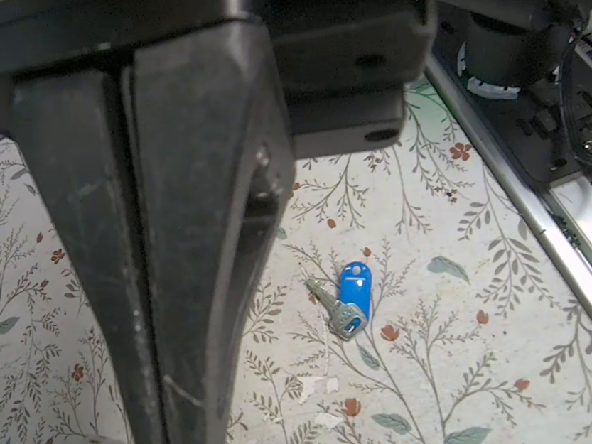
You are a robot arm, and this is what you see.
From where the camera sits, does the spot at pixel column 386, row 237 lie nearer than the spot at pixel column 175, row 38?
no
How far back from the lens is the spot at pixel column 546, row 313? Answer in centimeters. Just the number.
36.7
How far from the camera would you say the spot at pixel column 585, row 97 is? Answer in centimeters. Just the number.
42.0
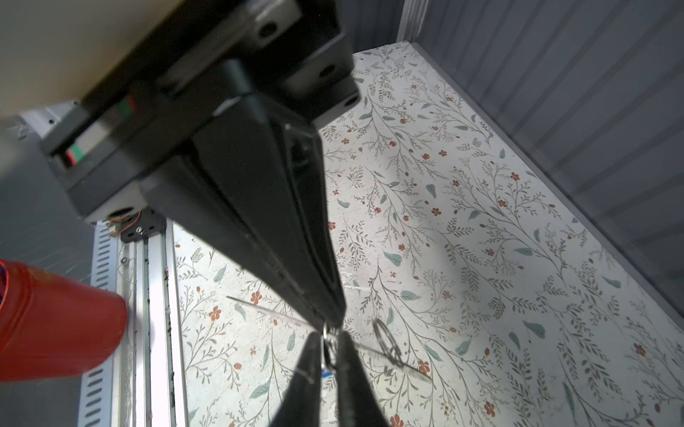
From where the camera sits, does the spot at pixel column 133, row 319 lie nearer than the spot at pixel column 365, row 122?
yes
How far back from the lens is the spot at pixel column 142, row 162? Answer in centimeters. Just the number.
6.7
How far from the camera would you say the spot at pixel column 436, row 403 is? Answer in centimeters. Just the number.
31.9
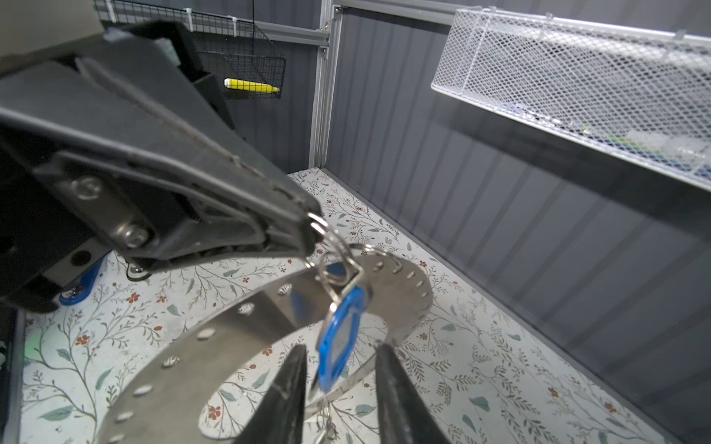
From where the camera sits, does the spot at pixel column 573, row 72 lie nearer than the spot at pixel column 485, row 83?
yes
How far back from the lens is the spot at pixel column 400, row 137? Answer in centimeters. Just the number.
66.1
How far from the camera would you say the spot at pixel column 326, row 155 is? Answer in centimeters. Just the number.
92.8
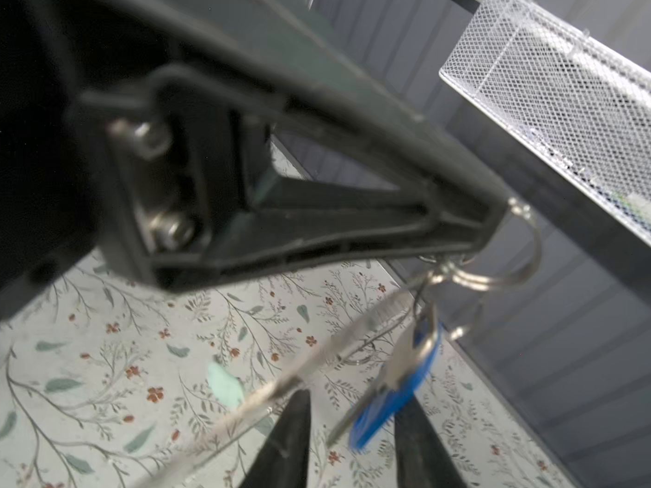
From where the camera sits, does the spot at pixel column 226, row 167 lie nearer than the spot at pixel column 512, row 354?
yes
How far back from the lens is the spot at pixel column 546, row 433? Answer in centimeters. Just the number.
53.3
How far from the camera would you say the spot at pixel column 181, row 479 is? Answer in centimeters. Just the number.
33.3
